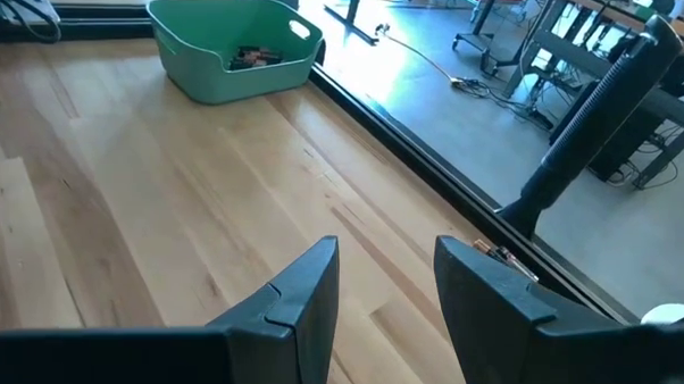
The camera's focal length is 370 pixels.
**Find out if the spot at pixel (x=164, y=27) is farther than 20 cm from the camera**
Yes.

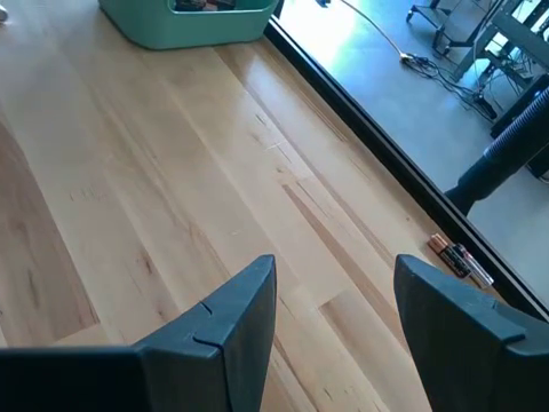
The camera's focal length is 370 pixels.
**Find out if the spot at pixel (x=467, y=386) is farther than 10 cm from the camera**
No.

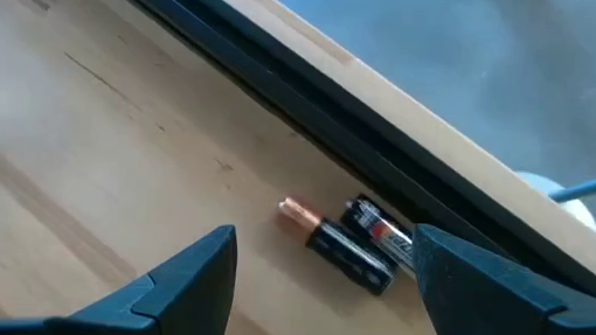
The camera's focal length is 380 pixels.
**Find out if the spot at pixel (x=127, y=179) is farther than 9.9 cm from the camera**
Yes.

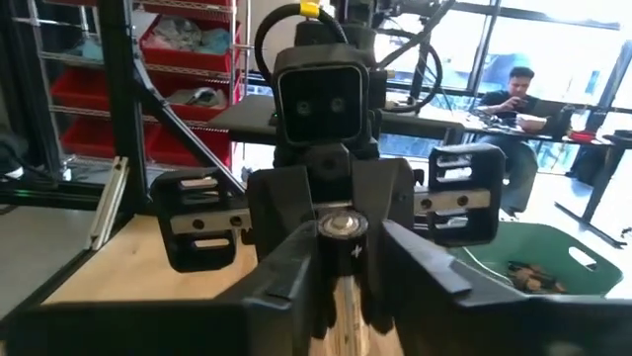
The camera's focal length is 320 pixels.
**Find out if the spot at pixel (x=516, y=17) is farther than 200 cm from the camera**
Yes.

